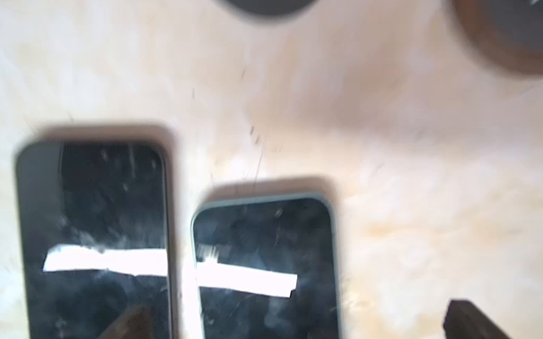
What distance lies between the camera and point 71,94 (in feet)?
0.60

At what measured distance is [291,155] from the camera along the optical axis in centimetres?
18.5

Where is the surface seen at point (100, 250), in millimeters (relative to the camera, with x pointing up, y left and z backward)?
(-36, 82, -187)

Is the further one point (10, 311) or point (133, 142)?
point (10, 311)

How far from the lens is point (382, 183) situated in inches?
7.35

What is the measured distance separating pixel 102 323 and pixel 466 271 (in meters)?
0.19

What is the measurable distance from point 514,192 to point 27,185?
9.74 inches

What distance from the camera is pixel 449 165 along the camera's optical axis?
184mm

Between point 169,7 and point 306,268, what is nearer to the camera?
point 169,7

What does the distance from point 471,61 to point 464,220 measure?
80mm

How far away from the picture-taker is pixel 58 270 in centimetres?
19.0

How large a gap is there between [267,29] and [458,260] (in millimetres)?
155

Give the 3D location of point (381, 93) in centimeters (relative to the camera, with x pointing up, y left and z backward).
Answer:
(3.7, -5.7, -17.8)

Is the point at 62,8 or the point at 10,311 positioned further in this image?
the point at 10,311

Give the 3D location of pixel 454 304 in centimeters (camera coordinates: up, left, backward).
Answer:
(-3.2, -4.8, -9.3)

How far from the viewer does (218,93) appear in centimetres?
18.0

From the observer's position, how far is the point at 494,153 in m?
0.18

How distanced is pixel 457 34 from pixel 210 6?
12.6cm

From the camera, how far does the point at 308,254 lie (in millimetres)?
193

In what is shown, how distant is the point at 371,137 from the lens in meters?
0.18

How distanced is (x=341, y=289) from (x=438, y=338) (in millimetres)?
62
